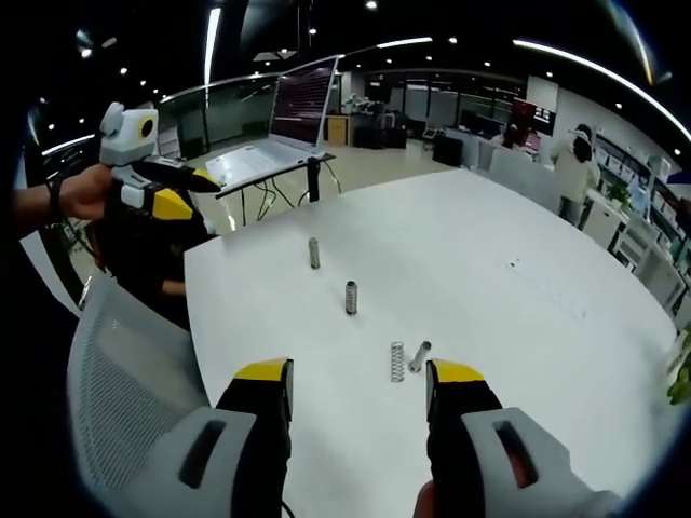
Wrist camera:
depth at the surface at (472,90): 3486mm
the surface at (550,237) depth estimate: 521mm
measured depth of the surface at (292,240): 471mm
the surface at (497,210) depth from viewpoint: 624mm
dist the surface at (327,135) to the surface at (497,210): 5093mm
the surface at (189,141) vs the surface at (387,204) closest: the surface at (387,204)
the surface at (327,135) camera range: 4712mm
